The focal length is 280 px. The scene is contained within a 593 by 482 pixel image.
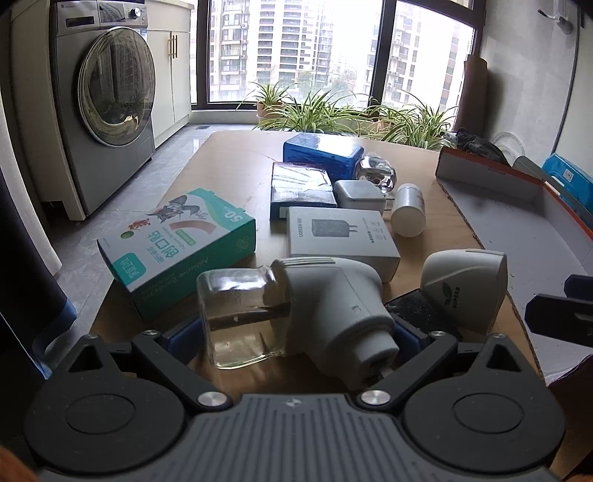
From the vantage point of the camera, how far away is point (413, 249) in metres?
0.224

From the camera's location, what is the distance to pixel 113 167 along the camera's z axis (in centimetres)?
86.9

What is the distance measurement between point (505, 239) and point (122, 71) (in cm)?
121.4

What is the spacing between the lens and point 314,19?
51.00 inches

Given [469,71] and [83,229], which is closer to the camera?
[83,229]

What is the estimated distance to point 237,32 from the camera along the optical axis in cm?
135.4

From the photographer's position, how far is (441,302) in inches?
5.96

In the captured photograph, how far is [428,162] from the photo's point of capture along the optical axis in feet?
1.303

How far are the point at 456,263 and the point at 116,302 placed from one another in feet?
0.722

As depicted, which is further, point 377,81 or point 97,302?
point 377,81

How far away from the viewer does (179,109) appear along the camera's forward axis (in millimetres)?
1441

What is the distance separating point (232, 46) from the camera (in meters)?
1.420

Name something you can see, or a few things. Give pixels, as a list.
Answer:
- glass bottle (244,314)

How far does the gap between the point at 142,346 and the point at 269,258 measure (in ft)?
0.432

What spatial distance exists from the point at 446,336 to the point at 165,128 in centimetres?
163.2

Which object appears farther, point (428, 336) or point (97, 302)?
point (97, 302)

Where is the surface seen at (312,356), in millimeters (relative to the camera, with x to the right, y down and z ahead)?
(7, 44, 113)

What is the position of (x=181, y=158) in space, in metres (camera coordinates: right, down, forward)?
(-0.563, -0.465, 1.224)
